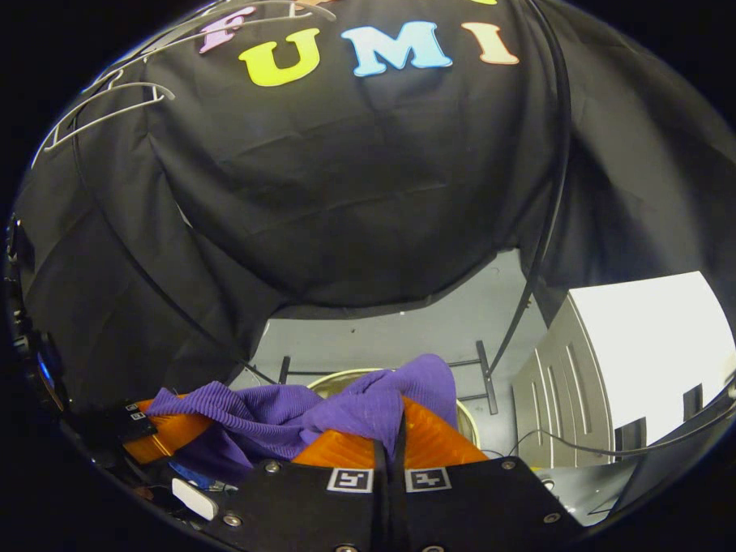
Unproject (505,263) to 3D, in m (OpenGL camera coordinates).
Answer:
(0.672, 0.071, -1.148)

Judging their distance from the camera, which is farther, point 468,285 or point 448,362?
point 468,285

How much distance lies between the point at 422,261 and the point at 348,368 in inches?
22.36

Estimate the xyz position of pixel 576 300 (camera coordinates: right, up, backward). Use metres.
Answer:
(0.365, -0.047, -0.349)

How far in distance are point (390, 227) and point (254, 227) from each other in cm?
54.2

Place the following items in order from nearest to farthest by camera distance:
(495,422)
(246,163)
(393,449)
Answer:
(393,449)
(495,422)
(246,163)

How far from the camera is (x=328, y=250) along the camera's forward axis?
102.8 centimetres

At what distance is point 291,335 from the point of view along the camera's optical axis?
1.12 m

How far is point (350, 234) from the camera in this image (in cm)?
98.4

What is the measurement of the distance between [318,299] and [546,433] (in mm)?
1057

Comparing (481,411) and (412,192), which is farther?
(412,192)

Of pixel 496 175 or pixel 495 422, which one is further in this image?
pixel 496 175

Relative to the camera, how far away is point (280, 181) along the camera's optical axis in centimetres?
86.2

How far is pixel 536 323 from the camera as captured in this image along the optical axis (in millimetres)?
875

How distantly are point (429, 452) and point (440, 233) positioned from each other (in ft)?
3.18

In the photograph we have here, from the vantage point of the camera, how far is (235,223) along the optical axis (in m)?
0.95

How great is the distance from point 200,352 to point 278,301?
480 millimetres

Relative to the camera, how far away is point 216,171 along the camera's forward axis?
2.677ft

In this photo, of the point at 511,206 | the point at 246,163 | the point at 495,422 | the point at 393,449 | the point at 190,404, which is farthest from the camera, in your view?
the point at 511,206

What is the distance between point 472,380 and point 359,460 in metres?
0.84

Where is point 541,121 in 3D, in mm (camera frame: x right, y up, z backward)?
(648, 688, -662)

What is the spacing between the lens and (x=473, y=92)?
63.6 centimetres

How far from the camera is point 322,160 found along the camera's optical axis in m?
0.82
